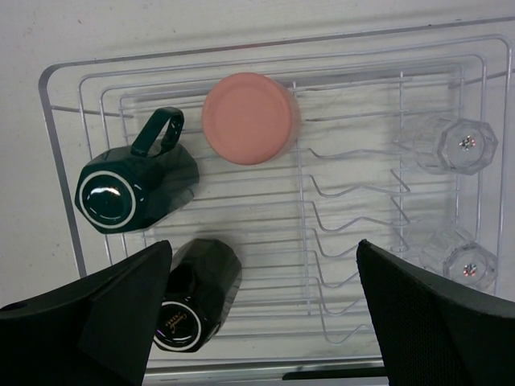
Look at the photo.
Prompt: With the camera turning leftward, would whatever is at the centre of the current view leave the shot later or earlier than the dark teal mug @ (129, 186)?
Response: earlier

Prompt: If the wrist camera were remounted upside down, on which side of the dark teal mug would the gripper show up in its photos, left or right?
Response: left

